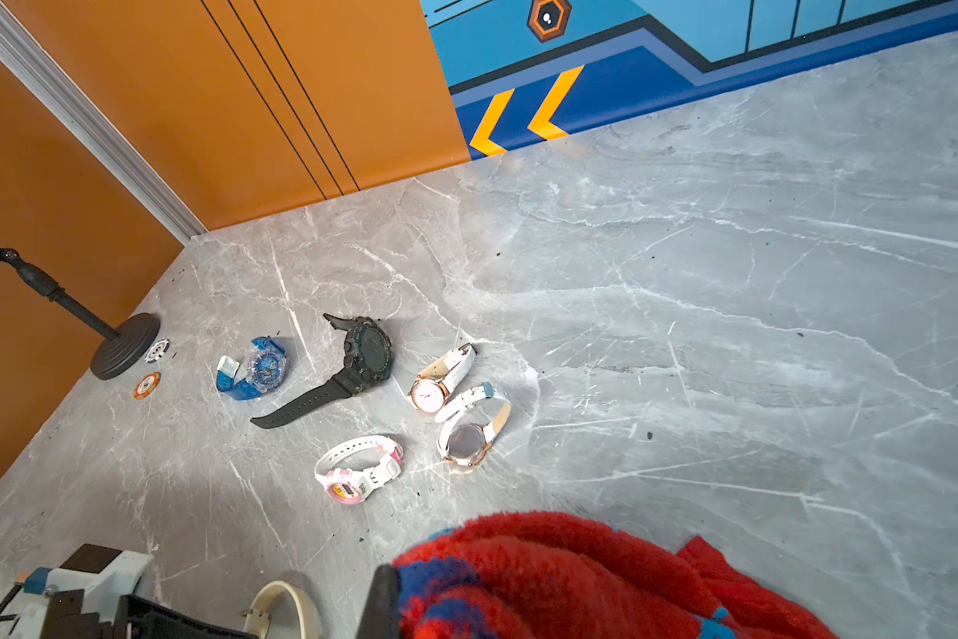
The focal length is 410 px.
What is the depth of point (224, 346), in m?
0.537
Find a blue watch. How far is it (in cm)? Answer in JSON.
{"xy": [269, 360], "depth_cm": 43.1}
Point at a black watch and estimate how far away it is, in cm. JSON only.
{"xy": [368, 344], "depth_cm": 36.4}
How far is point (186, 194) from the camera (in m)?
0.800
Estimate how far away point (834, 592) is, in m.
0.192
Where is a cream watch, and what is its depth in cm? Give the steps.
Position in the image: (441, 375)
Endpoints: (417, 408), (462, 345)
Apparent size = sqrt((462 - 417)^2 + (408 - 345)^2) = 77 px
Physical size: about 6.5 cm
Distance = focal length * physical size / apparent size = 410 * 6.5 / 77 = 34.6 cm
